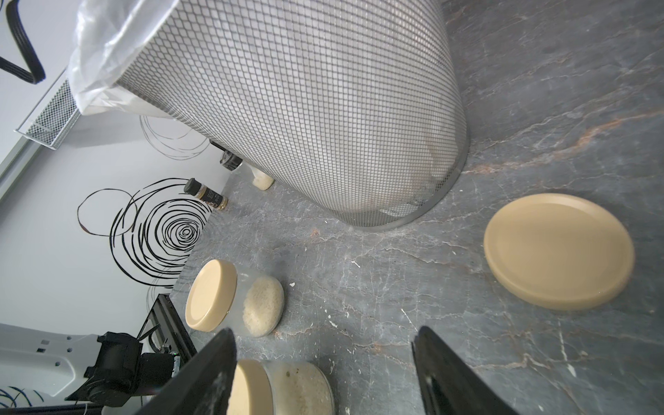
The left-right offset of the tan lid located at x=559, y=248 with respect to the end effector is 6.8 in to the right.
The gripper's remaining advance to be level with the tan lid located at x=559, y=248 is 3.2 in.
